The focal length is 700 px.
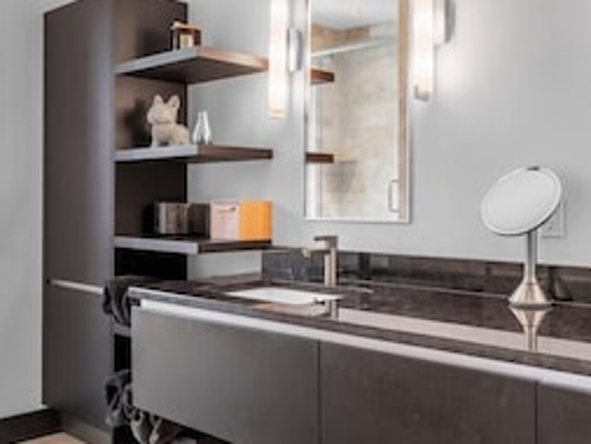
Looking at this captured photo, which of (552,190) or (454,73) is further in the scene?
(454,73)

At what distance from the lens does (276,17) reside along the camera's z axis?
3.04 metres

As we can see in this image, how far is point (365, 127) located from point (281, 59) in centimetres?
55

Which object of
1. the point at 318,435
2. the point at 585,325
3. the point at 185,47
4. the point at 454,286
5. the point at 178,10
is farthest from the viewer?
the point at 178,10

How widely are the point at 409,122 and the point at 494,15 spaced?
1.66 ft

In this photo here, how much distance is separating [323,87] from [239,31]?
0.66 meters

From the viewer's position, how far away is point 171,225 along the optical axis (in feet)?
11.4

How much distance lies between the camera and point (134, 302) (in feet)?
9.46

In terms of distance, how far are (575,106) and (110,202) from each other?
2178 mm

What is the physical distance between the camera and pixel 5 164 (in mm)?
3778

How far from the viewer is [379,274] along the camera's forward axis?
106 inches

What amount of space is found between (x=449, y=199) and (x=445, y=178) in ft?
0.26

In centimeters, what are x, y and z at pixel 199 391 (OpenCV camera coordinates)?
(-31, 57, 249)

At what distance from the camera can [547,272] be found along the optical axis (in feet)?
7.08

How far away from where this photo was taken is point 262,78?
128 inches

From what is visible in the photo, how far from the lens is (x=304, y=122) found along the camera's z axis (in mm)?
3025

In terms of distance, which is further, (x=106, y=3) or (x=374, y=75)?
(x=106, y=3)

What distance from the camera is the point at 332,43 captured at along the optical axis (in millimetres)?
2880

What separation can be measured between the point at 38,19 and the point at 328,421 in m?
2.82

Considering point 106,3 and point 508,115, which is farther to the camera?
point 106,3

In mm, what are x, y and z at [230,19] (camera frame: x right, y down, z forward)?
(-296, -975, 3397)

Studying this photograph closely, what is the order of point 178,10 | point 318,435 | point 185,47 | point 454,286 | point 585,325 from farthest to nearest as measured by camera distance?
point 178,10 > point 185,47 > point 454,286 > point 318,435 > point 585,325

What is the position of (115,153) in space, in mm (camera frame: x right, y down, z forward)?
(-800, -324, 3358)
